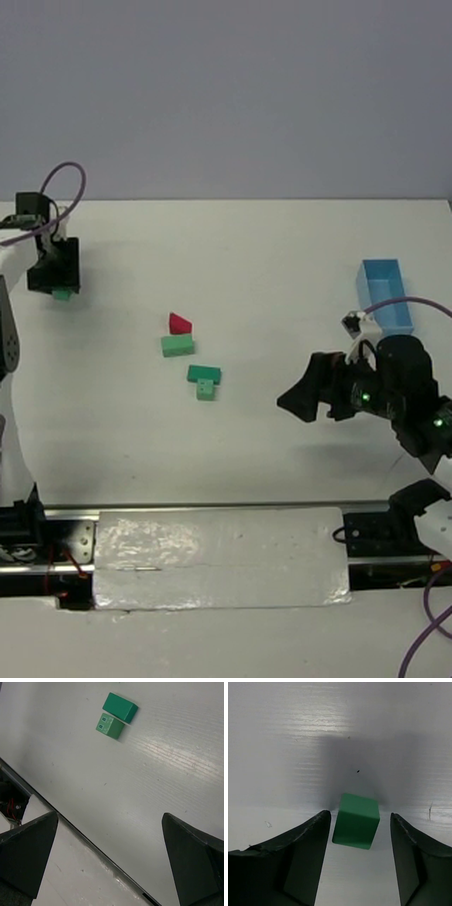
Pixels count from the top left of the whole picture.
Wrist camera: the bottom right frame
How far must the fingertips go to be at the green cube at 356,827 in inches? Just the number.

0.8

